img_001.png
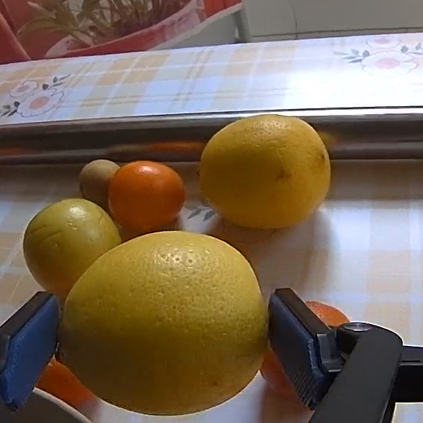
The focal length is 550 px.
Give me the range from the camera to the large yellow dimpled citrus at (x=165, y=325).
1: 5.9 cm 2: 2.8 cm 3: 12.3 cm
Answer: 3
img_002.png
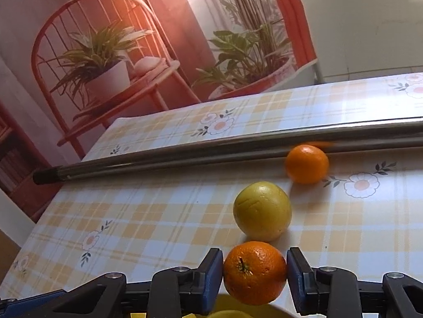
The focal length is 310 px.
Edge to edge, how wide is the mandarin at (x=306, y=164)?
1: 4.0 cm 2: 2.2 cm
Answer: 1
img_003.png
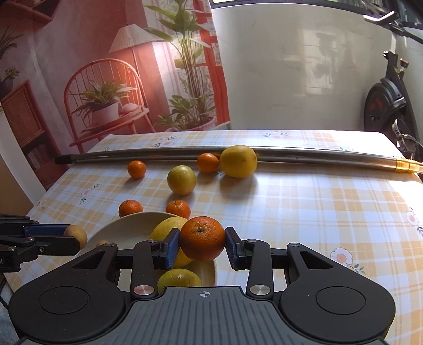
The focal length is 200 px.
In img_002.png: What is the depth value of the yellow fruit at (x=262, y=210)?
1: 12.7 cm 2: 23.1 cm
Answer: 2
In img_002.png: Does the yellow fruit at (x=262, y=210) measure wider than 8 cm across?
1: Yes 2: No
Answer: 2
